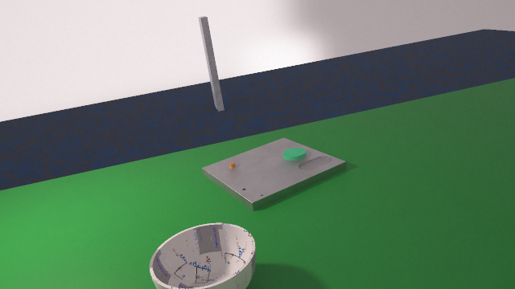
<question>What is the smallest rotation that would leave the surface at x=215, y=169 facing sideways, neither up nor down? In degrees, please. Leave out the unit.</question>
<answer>90</answer>
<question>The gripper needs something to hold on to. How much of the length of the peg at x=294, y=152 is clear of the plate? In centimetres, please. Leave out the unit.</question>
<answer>0.8</answer>
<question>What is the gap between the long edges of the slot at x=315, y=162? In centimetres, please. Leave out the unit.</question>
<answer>3.7</answer>
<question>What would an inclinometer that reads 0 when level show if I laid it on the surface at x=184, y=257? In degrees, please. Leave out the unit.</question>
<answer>63</answer>
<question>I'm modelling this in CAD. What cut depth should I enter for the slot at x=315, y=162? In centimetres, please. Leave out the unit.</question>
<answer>0.3</answer>
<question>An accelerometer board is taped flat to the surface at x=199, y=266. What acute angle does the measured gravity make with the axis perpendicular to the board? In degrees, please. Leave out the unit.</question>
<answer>46</answer>
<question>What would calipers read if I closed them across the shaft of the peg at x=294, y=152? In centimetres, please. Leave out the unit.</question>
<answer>4.6</answer>
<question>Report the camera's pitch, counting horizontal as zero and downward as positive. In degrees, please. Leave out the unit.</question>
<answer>21</answer>
